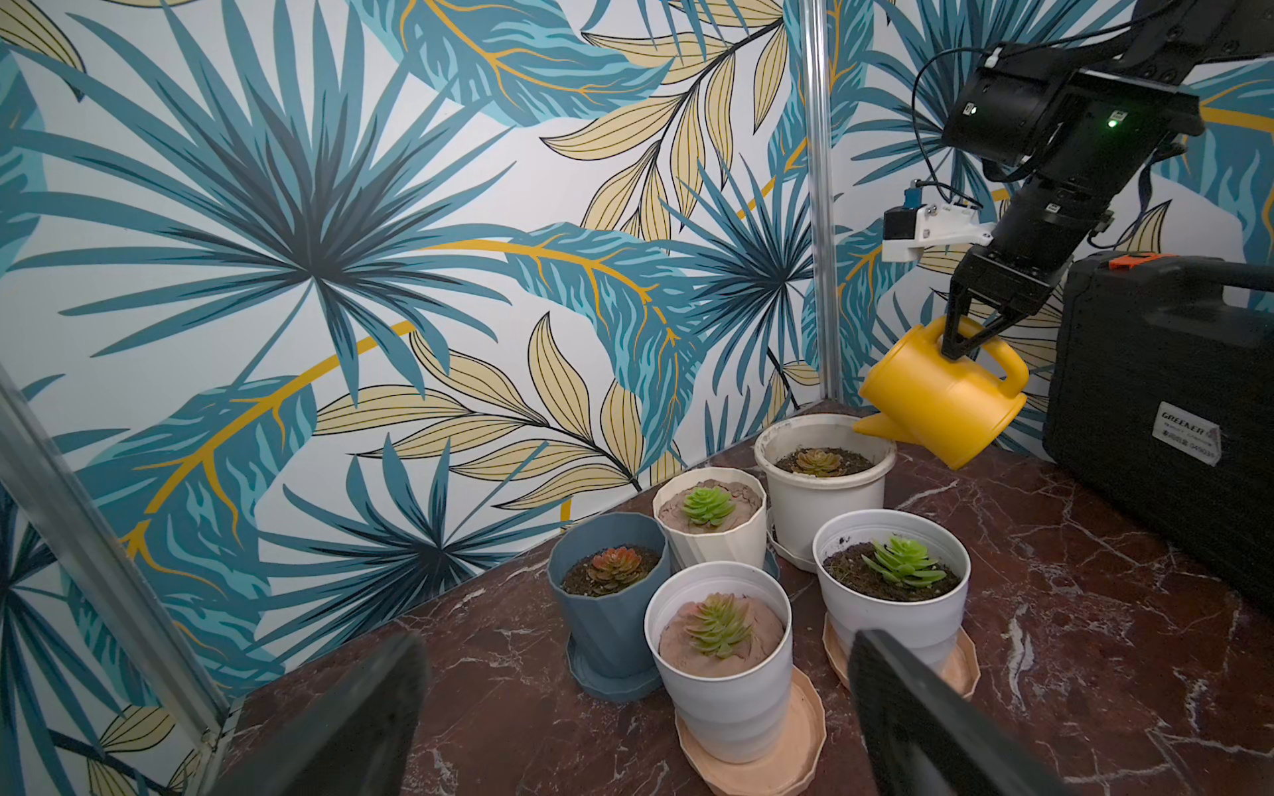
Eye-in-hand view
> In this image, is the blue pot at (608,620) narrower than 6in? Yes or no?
Yes.
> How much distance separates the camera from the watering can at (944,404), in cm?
Around 44.2cm.
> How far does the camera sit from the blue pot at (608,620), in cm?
Around 44.0cm.
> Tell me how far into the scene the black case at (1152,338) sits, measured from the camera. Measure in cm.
Around 49.4cm.
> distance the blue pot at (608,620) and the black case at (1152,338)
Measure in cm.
Around 65.9cm.
